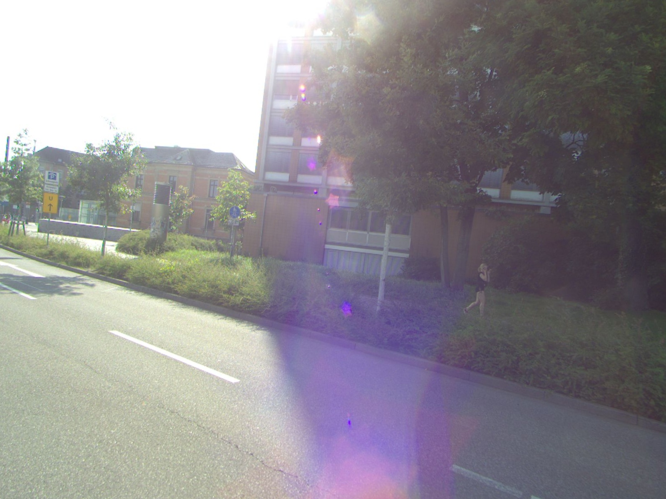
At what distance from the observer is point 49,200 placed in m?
18.6

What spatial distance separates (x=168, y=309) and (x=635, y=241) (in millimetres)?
16153

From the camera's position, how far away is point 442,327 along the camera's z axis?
685cm

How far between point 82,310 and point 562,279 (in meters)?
24.5

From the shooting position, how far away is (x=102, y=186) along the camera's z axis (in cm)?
1404

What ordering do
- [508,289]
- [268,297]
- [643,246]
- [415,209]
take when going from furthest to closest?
[508,289]
[643,246]
[268,297]
[415,209]

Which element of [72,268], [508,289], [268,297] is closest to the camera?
[268,297]

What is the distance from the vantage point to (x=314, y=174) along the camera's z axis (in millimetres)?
41845

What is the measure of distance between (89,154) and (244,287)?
8.90 metres

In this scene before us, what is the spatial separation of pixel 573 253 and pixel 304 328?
70.9 feet

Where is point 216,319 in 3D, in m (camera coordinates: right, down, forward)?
(-2.44, 1.42, 8.52)

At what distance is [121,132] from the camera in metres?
14.9

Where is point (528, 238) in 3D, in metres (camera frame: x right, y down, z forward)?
(11.05, -0.61, 23.57)

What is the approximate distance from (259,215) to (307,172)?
44.2 ft

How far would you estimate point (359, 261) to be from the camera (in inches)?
1098

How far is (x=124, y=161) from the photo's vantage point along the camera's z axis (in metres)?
14.1

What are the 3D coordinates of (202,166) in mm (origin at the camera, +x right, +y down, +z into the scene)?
(-18315, -11200, 57519)

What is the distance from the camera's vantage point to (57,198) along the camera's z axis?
1885 centimetres

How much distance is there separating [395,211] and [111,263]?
406 inches

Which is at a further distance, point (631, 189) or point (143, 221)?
point (143, 221)

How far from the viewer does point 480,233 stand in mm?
25652

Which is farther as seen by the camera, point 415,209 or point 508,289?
point 508,289

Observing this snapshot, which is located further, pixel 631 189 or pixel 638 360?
pixel 631 189
